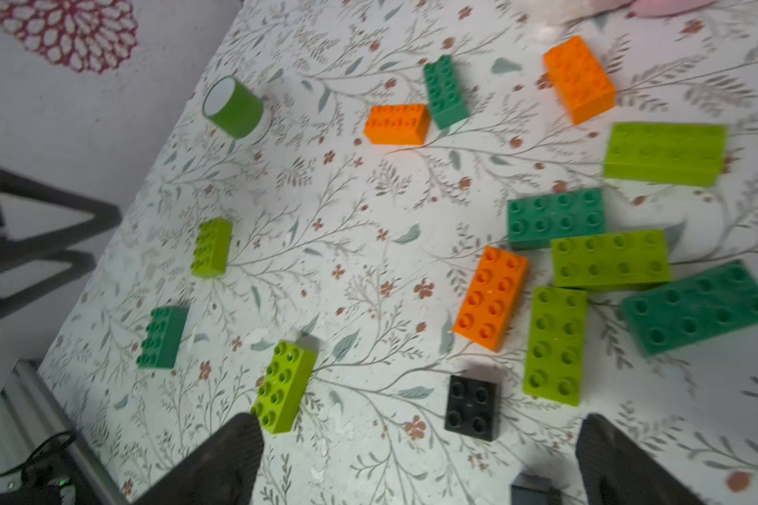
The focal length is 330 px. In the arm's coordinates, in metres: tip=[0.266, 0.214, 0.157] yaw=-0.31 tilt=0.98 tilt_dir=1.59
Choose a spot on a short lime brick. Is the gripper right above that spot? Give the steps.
Short lime brick: pixel (609, 261)
Spot straight below the gripper: (519, 423)
Offset right in the picture: about 0.069 m
Offset up in the picture: about 0.086 m
Picture right, in the arm's axes = (cos(yaw), sin(yaw)) = (cos(-0.31), sin(-0.31)) = (0.952, -0.305)
Picture up, in the arm's axes = (-sin(yaw), cos(yaw)) = (0.305, 0.952)
Move = offset right * picture right + offset up * picture up = 0.069 * (0.952, -0.305) + 0.086 * (0.305, 0.952) = (0.092, 0.061) m
Goal = tip + move = (0.266, 0.214) + (0.092, 0.061) = (0.358, 0.275) m
Distance to move = sqrt(0.092^2 + 0.061^2) = 0.110 m
Lined up (within 0.02 m)? 0.110 >= 0.02, so no
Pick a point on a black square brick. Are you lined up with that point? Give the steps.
Black square brick: pixel (471, 395)
Spot straight below the gripper: (519, 423)
Offset right in the picture: about -0.025 m
Offset up in the picture: about 0.015 m
Picture right, in the arm's axes = (cos(yaw), sin(yaw)) = (cos(-0.31), sin(-0.31)) = (0.952, -0.305)
Picture up, in the arm's axes = (-sin(yaw), cos(yaw)) = (0.305, 0.952)
Move = offset right * picture right + offset up * picture up = -0.025 * (0.952, -0.305) + 0.015 * (0.305, 0.952) = (-0.019, 0.022) m
Goal = tip + move = (0.266, 0.214) + (-0.019, 0.022) = (0.247, 0.236) m
Distance to move = sqrt((-0.019)^2 + 0.022^2) = 0.029 m
Lined up (within 0.02 m)? 0.029 >= 0.02, so no
